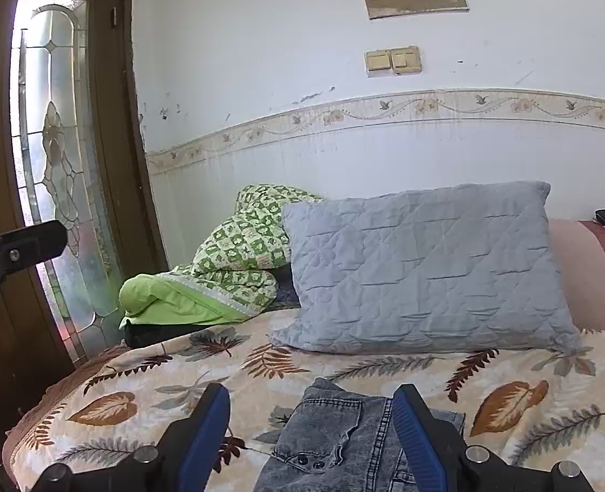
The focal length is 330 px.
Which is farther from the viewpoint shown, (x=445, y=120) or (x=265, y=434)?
(x=445, y=120)

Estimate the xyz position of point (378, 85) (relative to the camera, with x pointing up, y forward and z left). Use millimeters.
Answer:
(518, 956, -235)

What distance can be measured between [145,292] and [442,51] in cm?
110.9

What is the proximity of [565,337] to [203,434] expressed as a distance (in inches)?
27.46

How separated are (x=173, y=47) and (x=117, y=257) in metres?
0.943

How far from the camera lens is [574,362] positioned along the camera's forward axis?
460 millimetres

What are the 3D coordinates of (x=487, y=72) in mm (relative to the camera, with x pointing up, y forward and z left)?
(553, 799, -546)

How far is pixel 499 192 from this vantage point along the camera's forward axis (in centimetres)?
65.5

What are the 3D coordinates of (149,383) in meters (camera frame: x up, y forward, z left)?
(-0.286, 0.621, 0.337)

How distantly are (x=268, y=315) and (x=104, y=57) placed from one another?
129.7 cm

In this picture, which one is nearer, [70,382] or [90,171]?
[70,382]

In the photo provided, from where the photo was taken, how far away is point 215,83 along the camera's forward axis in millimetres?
1187

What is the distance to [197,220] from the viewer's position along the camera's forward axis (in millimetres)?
1392

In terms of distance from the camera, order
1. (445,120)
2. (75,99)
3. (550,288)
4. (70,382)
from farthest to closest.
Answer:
(75,99) → (445,120) → (70,382) → (550,288)

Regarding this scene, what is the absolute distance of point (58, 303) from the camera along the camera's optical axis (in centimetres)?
94.2

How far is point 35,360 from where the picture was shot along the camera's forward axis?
0.808 meters

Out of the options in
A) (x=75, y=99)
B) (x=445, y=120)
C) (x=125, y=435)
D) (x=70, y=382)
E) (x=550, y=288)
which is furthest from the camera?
(x=75, y=99)

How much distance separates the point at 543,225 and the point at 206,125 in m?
1.207

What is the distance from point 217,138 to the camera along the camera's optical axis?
49.16 inches

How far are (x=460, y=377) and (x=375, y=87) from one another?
868 mm

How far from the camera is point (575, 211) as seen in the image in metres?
0.771

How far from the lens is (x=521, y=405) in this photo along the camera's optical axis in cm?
41.2

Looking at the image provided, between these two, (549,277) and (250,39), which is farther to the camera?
(250,39)
